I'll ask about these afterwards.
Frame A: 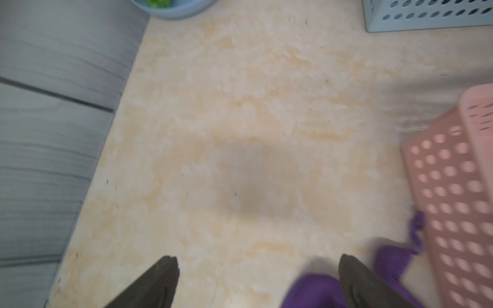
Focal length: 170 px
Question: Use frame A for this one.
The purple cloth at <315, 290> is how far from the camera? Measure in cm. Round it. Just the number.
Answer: 17

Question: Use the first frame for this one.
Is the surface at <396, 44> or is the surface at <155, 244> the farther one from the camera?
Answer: surface at <396, 44>

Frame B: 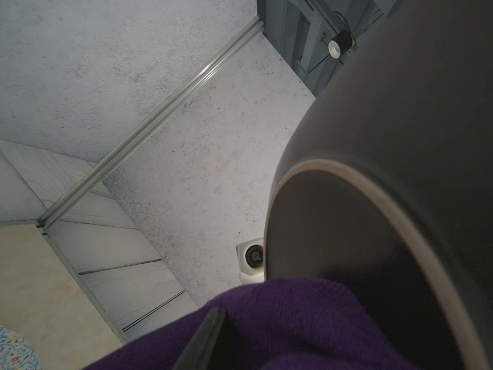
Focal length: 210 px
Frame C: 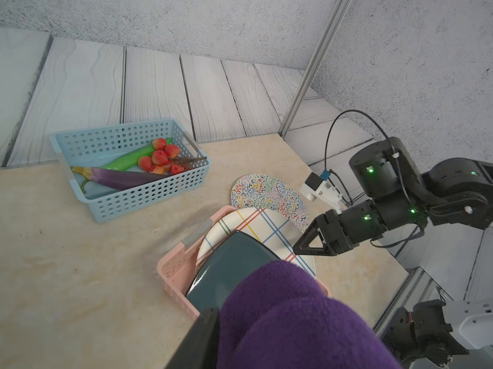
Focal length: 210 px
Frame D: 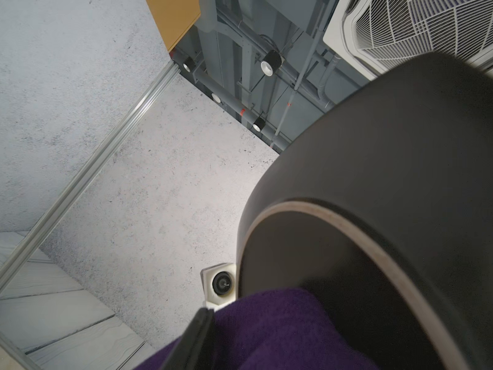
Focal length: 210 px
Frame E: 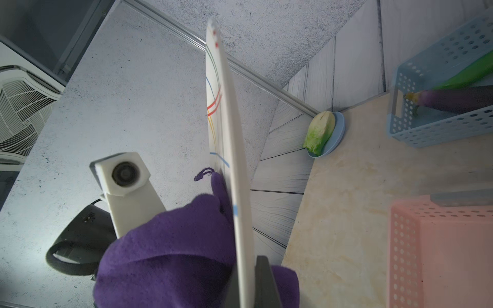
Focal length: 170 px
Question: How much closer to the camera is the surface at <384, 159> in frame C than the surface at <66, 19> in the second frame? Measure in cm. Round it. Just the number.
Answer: 9

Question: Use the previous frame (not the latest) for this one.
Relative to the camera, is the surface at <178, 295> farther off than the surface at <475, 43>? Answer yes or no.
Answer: No

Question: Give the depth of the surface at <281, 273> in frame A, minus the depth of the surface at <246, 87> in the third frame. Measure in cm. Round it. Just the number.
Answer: -52

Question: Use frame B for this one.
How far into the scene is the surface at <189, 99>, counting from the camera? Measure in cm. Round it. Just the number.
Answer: 68

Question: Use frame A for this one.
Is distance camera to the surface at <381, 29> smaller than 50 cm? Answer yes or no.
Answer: Yes

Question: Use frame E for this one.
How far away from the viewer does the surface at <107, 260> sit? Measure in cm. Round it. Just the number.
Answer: 11

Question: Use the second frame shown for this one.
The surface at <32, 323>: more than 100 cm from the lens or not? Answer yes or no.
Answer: No

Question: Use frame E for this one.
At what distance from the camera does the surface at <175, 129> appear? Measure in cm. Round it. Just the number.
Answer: 71

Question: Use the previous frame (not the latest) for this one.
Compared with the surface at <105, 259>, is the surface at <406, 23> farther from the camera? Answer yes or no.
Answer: Yes

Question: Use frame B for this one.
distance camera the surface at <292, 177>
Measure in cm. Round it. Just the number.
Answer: 10

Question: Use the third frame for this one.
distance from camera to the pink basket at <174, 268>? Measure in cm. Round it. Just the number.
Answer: 40

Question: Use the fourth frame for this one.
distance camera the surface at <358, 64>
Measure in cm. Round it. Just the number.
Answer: 148

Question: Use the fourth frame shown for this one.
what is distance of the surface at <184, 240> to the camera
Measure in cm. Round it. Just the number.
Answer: 66

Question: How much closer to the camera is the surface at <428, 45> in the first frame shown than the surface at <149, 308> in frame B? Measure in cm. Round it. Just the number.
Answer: 44

